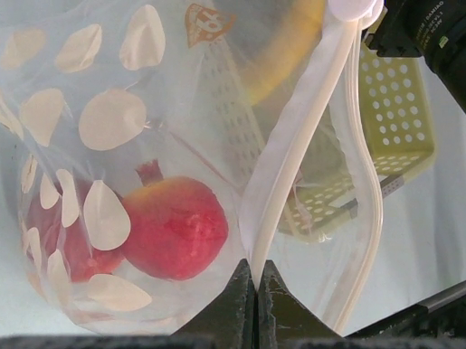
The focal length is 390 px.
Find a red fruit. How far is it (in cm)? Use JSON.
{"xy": [173, 244], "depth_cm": 25.2}
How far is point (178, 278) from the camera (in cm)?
25.9
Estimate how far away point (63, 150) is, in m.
0.300
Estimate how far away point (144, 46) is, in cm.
32.9
